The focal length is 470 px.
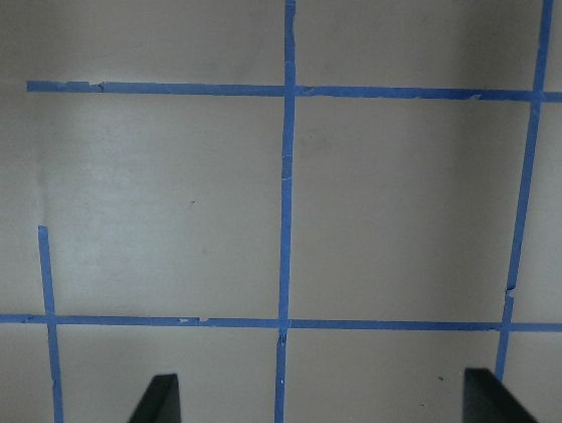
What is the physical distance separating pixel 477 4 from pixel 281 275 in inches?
12.54

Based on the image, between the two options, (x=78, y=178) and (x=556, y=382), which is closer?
(x=78, y=178)

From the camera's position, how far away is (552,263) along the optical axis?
0.48m

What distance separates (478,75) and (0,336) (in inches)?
21.89

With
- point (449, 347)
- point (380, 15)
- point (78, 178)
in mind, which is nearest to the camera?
point (380, 15)

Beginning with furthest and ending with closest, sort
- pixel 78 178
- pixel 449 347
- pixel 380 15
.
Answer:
pixel 449 347 → pixel 78 178 → pixel 380 15

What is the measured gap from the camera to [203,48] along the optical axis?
0.44 metres

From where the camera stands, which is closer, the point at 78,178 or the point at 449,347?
the point at 78,178

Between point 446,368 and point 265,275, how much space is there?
0.22 metres

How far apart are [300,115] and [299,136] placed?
20 millimetres

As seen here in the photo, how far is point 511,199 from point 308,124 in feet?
0.71

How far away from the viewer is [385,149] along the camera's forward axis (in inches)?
17.99

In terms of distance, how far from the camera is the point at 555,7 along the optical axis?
429mm

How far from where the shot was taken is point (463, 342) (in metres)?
0.50

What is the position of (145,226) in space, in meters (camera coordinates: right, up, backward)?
(-0.137, -0.015, -0.473)

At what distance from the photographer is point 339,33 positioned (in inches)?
17.10

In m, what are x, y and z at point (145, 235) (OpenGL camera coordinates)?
(-0.138, -0.024, -0.475)

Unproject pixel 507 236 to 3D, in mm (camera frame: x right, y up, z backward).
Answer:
(231, -25, -476)

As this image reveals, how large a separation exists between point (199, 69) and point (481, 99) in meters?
0.27

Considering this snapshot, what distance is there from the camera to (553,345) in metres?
0.50

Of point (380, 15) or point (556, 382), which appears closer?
point (380, 15)

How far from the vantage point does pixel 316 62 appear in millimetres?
440

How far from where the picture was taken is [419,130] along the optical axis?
1.486 feet
